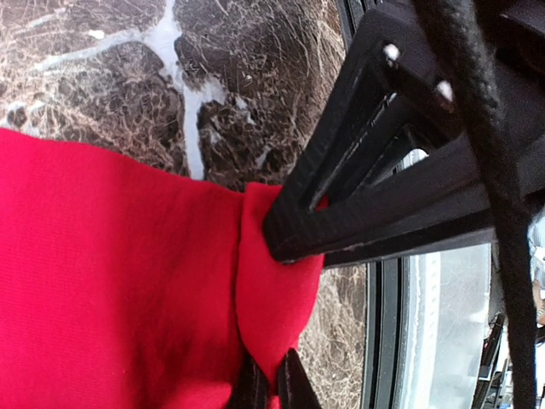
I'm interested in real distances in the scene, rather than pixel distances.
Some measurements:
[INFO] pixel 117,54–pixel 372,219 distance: 0.088 meters
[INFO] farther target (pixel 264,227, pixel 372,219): Pixel 264,227
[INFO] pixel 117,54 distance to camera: 0.075 meters
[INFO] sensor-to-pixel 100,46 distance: 0.072 meters
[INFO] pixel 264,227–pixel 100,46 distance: 0.078 meters
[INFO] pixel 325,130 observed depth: 0.077 meters
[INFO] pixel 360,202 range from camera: 0.067 meters
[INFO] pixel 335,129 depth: 0.076 meters
